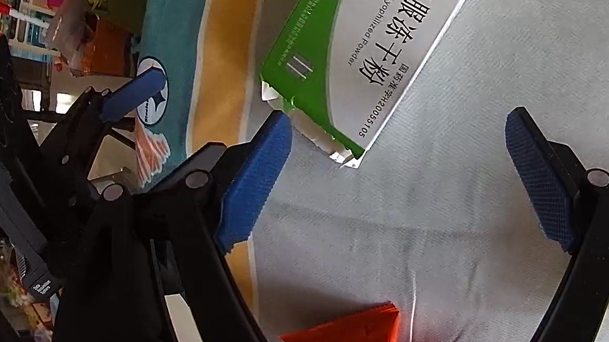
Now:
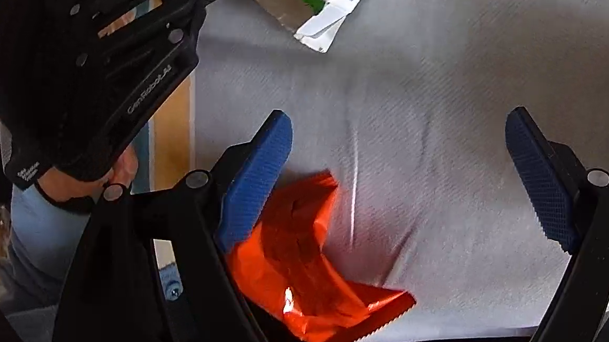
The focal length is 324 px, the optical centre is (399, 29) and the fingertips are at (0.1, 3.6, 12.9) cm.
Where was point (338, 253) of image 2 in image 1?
out of view
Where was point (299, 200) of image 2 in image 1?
[369, 324]
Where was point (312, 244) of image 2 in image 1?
out of view
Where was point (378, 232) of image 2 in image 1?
[432, 338]
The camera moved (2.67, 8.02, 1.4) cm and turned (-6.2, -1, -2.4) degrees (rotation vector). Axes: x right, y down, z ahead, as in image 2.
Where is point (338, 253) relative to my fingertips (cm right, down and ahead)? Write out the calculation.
Match in image 1: out of view, so can't triangulate
Depth by eye ≈ 14.5 cm
Right of the camera ≈ -3.3 cm
Down from the camera ≈ 12.3 cm
From the fingertips = (right, down, depth) - fingertips = (-3.3, 12.3, 14.5) - (0.1, 3.6, 12.9) = (-3.4, 8.7, 1.6) cm
Between the fingers? no
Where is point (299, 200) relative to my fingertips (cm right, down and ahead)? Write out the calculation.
Match in image 1: (369, 324)
Lens distortion: large, but it has little effect on this depth
Without the rotation = (369, 324) rotated by (6.2, 1, 2.4) degrees = (366, 264)
Shift in x = 366 - 299 = 67 px
Pixels from centre = 366 - 399 = -33 px
Depth = (focal length · move right - pixels from centre · move ahead) / shift = (324 · 2.67 - (-33) · 1.4) / 67 = (865.08 - (-46.2)) / 67 = 911.28 / 67 = 13.6 cm
Right of the camera ≈ -4.8 cm
Down from the camera ≈ 8.3 cm
From the fingertips = (right, down, depth) - fingertips = (-4.8, 8.3, 13.6) - (0.1, 3.6, 12.9) = (-4.9, 4.7, 0.7) cm
Between the fingers? no
